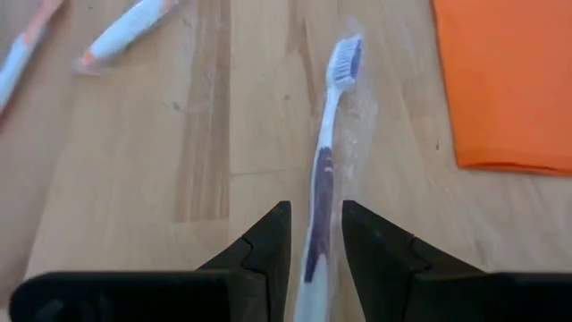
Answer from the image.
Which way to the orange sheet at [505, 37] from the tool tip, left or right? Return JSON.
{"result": "right"}
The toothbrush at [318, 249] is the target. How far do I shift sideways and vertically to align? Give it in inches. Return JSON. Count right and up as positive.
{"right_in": 0.1, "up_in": -0.8}
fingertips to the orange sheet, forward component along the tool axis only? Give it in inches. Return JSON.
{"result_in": 3.2}
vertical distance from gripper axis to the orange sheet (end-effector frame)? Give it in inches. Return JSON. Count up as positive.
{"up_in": 2.6}
